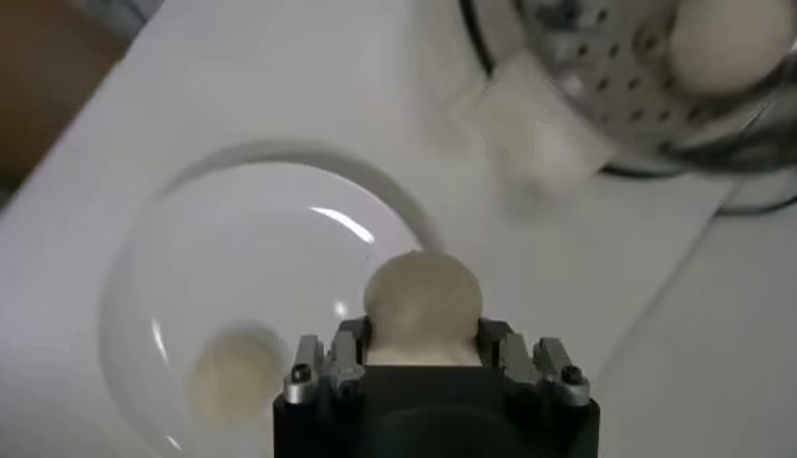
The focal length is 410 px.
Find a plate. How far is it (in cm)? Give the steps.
Position in the image: (255, 248)
Edge pixels: (136, 431), (322, 171)
Span in pixels = sqrt((322 - 136)**2 + (431 - 171)**2) = 320 px
Physical span ~ 29.9 cm
Depth = focal length * physical span / span in pixels = 410 * 29.9 / 320 = 38.3 cm
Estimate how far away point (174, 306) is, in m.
0.382
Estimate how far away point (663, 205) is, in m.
0.453
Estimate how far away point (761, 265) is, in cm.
46.5
